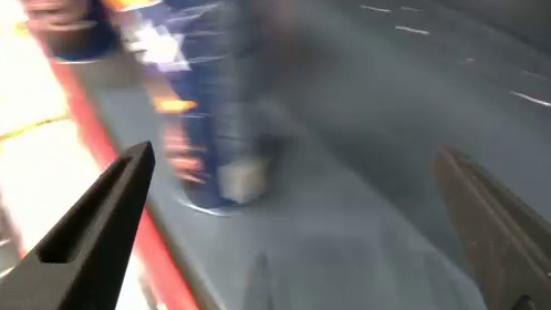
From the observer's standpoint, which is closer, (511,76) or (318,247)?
(318,247)

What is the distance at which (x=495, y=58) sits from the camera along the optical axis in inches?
14.14

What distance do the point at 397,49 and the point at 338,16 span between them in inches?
3.49

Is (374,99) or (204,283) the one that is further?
(374,99)

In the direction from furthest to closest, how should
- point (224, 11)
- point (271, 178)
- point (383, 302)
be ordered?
point (271, 178)
point (383, 302)
point (224, 11)

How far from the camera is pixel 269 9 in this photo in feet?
1.458

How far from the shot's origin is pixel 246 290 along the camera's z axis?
0.218 meters

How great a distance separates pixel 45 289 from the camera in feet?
0.219

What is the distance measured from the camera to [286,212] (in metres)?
0.256

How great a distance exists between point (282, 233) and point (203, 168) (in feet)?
0.236

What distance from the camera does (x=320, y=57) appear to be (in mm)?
381

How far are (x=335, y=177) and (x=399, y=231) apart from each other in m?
0.060

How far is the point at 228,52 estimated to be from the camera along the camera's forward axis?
167 millimetres

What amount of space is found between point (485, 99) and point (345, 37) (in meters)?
0.155

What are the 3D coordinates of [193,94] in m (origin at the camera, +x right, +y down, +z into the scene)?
(-0.040, -0.029, 0.179)

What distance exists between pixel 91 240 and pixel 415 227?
0.224m

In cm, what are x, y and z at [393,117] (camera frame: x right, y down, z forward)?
(10.3, -3.2, 32.2)

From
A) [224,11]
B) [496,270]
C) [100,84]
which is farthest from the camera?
[100,84]

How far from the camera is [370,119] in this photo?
0.321 metres

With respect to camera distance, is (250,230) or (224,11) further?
(250,230)

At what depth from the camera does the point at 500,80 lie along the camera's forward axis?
0.347 meters

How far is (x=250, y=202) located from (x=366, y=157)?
3.97 inches

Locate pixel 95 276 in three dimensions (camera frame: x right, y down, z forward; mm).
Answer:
(-39, 26, 77)
